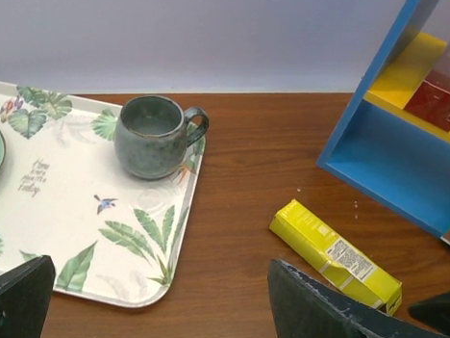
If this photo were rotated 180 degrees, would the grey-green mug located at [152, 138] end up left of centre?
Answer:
No.
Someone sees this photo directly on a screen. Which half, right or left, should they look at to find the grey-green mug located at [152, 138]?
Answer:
Left.
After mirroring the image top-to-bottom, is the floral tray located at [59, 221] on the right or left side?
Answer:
Left.
